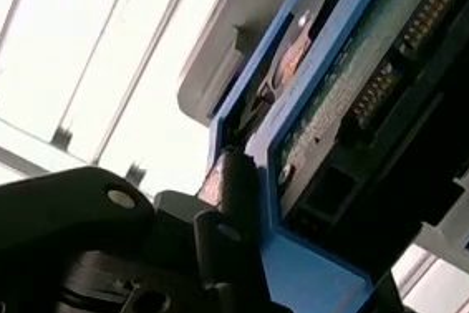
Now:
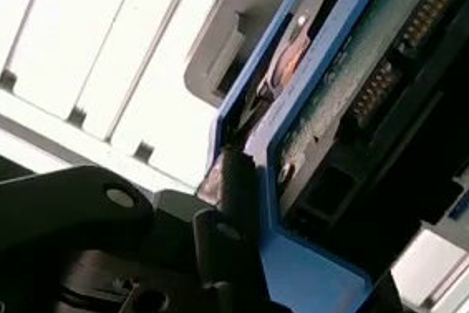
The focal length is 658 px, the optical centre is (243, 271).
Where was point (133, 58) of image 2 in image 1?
[122, 75]
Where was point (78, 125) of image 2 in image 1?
[63, 147]
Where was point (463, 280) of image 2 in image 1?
out of view
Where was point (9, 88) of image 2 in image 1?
out of view
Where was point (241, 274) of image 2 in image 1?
on the gripper
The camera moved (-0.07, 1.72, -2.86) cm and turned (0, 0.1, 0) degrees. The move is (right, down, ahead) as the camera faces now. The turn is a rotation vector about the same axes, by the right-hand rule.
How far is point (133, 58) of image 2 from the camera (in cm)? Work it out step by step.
Match in image 1: (122, 75)
Lens distortion: small
Without the rotation = (122, 75) rotated by (0, -0.1, 0) degrees = (121, 75)
Shift in y = 75 - 58 = 17 px
Pixels from centre = 75 - 271 = -196 px
Depth = (focal length · move down - pixels from centre · move ahead) / shift = (658 · 1.72 - (-196) · (-2.86)) / 17 = (1131.76 - 560.56) / 17 = 571.2 / 17 = 33.6 cm
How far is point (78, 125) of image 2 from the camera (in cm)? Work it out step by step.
Match in image 1: (63, 147)
Lens distortion: small
Without the rotation = (63, 147) rotated by (0, -0.1, 0) degrees = (62, 147)
Shift in y = 147 - 125 = 22 px
Pixels from centre = 147 - 271 = -124 px
Depth = (focal length · move down - pixels from centre · move ahead) / shift = (658 · 1.72 - (-124) · (-2.86)) / 22 = (1131.76 - 354.64) / 22 = 777.12 / 22 = 35.3 cm
